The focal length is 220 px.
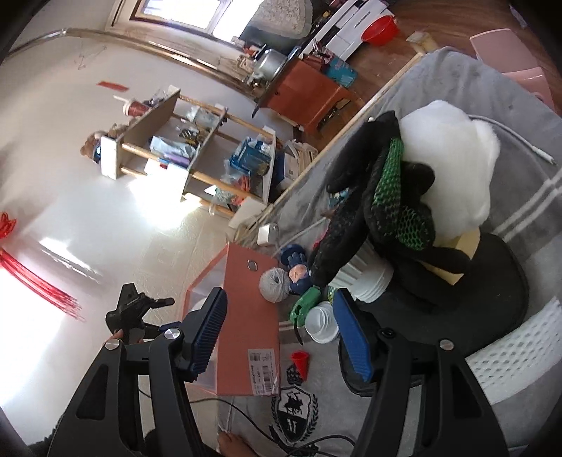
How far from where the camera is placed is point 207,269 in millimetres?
535

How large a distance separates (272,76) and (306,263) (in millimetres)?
1275

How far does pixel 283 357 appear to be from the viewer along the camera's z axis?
344 mm

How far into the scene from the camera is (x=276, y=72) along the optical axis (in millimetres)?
1071

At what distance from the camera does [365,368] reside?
63 mm

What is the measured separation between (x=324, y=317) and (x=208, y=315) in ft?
0.742

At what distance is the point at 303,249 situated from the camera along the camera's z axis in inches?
15.73

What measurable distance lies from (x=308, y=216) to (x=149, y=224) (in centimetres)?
59.3

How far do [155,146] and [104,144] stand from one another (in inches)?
8.07

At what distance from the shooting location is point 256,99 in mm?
1262

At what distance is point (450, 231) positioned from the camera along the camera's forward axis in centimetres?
11.8

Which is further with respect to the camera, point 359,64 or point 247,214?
point 359,64

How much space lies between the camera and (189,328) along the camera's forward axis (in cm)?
8.0

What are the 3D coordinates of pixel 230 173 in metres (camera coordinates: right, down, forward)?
(-0.204, -0.261, 0.907)

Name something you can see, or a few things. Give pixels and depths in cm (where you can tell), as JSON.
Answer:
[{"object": "box", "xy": [246, 316], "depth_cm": 36.8}, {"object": "small red cone", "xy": [300, 364], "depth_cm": 28.6}, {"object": "grey blanket", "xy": [457, 70]}, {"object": "grey yarn ball", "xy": [274, 284], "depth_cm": 38.8}, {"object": "white cup", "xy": [321, 321], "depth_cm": 27.9}]

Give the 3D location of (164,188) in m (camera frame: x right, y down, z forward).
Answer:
(-0.434, -0.170, 0.738)

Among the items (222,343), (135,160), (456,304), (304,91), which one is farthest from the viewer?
(304,91)

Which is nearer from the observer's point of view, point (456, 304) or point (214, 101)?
point (456, 304)
